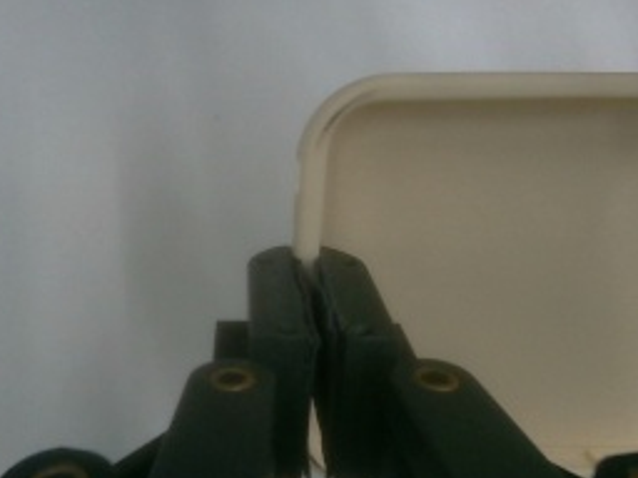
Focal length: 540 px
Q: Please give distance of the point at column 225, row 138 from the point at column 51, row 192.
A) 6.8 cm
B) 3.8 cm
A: A) 6.8 cm
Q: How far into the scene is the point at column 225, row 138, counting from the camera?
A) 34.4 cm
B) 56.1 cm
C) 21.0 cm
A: C) 21.0 cm
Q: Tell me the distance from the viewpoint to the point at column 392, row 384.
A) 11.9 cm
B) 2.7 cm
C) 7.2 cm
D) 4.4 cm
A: C) 7.2 cm
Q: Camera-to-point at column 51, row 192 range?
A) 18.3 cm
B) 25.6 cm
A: A) 18.3 cm
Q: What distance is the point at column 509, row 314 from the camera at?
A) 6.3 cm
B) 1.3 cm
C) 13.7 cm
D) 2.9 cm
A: C) 13.7 cm
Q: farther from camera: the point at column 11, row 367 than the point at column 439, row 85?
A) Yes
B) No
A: A) Yes
